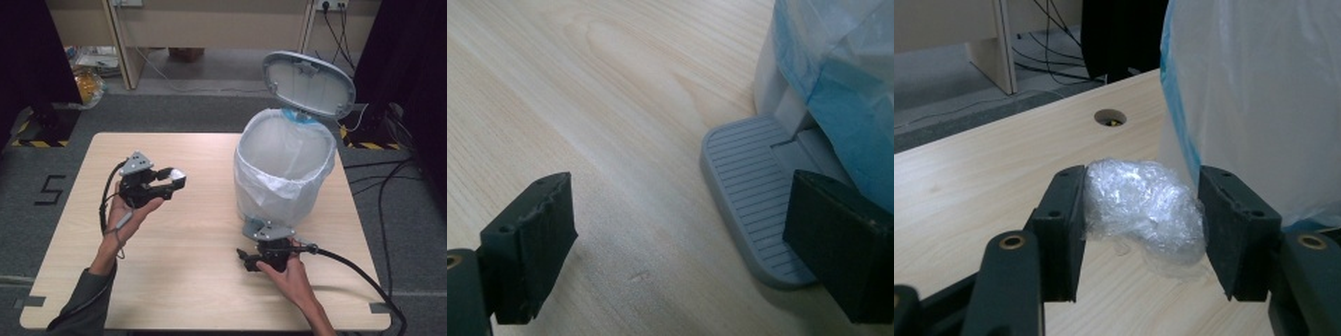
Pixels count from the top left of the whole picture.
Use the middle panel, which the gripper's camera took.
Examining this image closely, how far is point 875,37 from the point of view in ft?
0.25

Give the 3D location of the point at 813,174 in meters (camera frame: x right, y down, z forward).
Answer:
(0.041, 0.002, 0.089)

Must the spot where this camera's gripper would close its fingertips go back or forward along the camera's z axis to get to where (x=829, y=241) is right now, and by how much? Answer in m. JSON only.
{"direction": "back", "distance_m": 0.036}

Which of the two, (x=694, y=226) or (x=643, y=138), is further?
(x=643, y=138)

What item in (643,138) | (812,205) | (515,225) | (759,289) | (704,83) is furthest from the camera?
(704,83)

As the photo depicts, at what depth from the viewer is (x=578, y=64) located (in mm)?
165

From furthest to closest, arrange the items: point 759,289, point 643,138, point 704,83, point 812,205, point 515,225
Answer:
1. point 704,83
2. point 643,138
3. point 759,289
4. point 812,205
5. point 515,225

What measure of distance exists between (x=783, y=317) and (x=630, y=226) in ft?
0.20

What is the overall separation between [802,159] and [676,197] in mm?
52

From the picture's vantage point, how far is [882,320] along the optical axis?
68 mm

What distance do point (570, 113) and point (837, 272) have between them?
0.12 m

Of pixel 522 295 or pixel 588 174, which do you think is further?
pixel 588 174

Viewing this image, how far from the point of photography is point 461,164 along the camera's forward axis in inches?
4.88

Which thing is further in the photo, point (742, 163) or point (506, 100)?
point (506, 100)

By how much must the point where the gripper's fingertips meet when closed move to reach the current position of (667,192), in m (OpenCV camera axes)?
(-0.003, 0.004, 0.013)

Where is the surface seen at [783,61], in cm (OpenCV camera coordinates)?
(4.2, -4.0, 11.6)

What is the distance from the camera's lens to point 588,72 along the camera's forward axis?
16.2cm

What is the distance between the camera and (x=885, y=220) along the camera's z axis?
0.218ft

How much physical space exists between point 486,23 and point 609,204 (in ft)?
0.49

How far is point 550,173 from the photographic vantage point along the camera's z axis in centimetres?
12.6

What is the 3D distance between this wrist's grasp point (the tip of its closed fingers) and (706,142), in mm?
26

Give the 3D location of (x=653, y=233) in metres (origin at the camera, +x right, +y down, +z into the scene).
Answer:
(-0.007, 0.025, 0.115)

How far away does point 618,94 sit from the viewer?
0.15 meters

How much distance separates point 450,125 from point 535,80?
0.151 ft

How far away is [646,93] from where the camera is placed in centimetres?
15.7

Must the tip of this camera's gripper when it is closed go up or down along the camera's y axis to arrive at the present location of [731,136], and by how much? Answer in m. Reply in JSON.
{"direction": "up", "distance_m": 0.020}

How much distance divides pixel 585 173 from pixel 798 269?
88 millimetres
